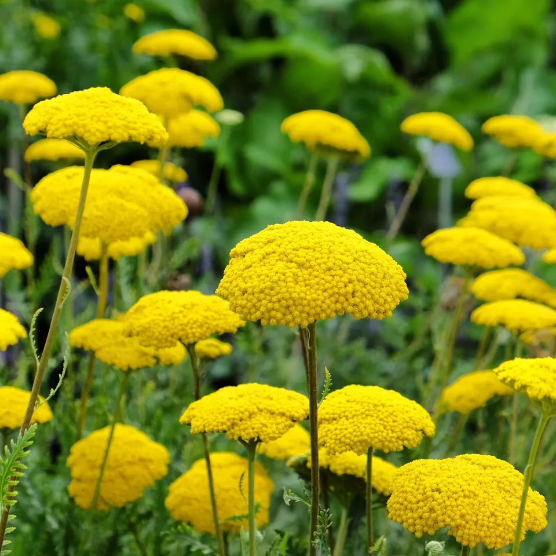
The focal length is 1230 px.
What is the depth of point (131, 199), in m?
0.852
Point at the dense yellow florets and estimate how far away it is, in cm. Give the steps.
Pixel: (310, 275)
Endpoints: (225, 273), (403, 277)
Size in pixels = √((403 − 225)² + (277 − 273)²) = 178 px
Physical size ≈ 9.4 cm
Depth = focal length × physical size ÷ size in pixels = 1230 × 9.4 ÷ 178 = 65.0 cm
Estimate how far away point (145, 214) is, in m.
0.849
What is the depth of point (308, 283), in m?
0.632
